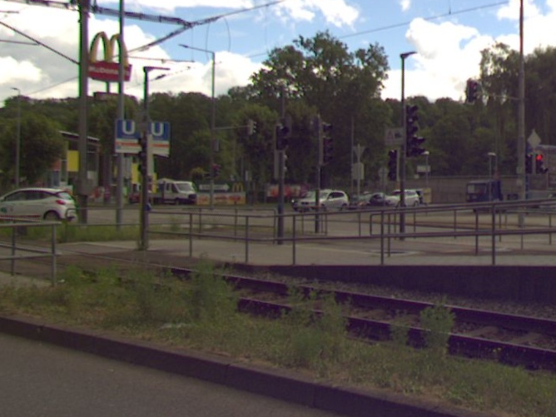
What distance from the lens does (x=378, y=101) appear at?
79.2 meters

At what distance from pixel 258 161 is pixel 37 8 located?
148 feet

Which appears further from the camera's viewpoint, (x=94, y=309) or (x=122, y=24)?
(x=122, y=24)

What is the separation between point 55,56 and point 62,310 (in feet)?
65.3

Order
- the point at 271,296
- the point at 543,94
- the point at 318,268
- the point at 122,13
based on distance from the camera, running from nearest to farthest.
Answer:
the point at 271,296, the point at 318,268, the point at 122,13, the point at 543,94

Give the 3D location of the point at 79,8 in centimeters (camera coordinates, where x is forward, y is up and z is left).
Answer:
(2891, 640, 627)

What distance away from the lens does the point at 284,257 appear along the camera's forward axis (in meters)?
18.8

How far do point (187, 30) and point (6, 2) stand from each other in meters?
5.76

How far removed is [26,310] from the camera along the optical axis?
10034 mm

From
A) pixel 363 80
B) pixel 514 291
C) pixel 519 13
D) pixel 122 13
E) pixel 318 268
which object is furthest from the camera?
pixel 363 80

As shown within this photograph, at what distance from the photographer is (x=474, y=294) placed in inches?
460

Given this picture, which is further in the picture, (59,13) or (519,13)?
(519,13)

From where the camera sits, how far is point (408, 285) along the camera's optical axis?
504 inches

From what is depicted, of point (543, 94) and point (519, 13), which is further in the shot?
point (543, 94)

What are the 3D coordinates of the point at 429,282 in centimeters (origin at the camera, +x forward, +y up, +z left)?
(1239, -109, -229)

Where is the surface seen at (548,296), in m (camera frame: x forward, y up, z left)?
(10.68, -1.17, -3.58)

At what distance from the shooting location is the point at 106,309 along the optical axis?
10380 mm

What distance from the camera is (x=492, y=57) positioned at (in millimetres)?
68164

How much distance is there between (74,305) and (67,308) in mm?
1111

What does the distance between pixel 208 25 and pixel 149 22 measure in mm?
2050

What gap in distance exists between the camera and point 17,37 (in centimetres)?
2805

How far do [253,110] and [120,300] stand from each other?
63.3 metres

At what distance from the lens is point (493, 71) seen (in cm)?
6822
